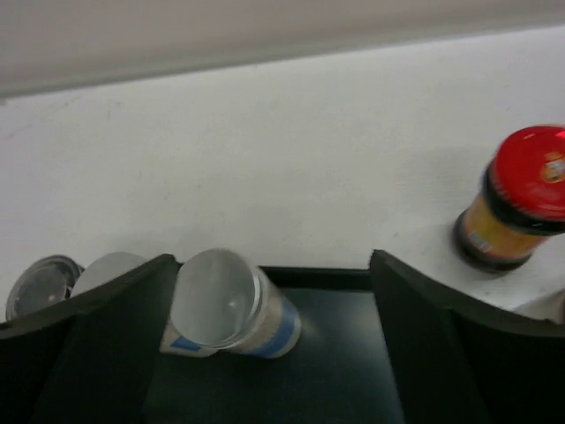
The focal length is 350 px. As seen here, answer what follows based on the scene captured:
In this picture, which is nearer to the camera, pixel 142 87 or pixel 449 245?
pixel 449 245

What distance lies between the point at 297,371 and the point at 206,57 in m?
0.45

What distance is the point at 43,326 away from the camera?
7.5cm

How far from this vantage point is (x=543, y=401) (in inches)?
2.15

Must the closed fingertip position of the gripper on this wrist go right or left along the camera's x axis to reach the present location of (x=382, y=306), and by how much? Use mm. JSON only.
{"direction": "right", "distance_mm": 42}

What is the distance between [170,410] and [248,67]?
1.432 feet

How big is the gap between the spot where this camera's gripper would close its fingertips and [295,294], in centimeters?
20.5

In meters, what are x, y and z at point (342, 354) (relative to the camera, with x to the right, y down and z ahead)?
(0.053, 0.126, 0.313)

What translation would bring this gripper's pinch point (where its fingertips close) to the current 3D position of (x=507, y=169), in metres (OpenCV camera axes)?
(0.144, -0.048, 0.065)

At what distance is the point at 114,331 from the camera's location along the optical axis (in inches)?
3.77

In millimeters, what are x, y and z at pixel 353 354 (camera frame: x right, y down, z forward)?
(62, 125, 311)

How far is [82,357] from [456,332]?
3.37 inches

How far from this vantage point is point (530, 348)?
0.05 metres

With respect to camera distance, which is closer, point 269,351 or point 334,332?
point 269,351

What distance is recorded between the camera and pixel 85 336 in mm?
82

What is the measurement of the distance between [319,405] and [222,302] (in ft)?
0.54

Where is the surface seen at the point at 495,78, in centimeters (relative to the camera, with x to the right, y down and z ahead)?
(25.0, -16.2, 40.6)

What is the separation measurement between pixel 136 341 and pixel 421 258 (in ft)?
0.95

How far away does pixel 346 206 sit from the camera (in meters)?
0.37

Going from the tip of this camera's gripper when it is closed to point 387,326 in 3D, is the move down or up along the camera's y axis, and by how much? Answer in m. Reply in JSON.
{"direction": "down", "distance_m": 0.021}

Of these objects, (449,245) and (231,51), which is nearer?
(449,245)

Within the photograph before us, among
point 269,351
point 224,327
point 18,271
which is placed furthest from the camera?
point 18,271

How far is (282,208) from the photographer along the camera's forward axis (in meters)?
0.39

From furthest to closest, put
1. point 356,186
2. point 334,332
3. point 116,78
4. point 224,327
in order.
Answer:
1. point 116,78
2. point 356,186
3. point 334,332
4. point 224,327

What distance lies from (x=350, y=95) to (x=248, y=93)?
13.9 centimetres

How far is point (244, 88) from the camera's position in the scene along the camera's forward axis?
482mm

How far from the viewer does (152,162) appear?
0.46 metres
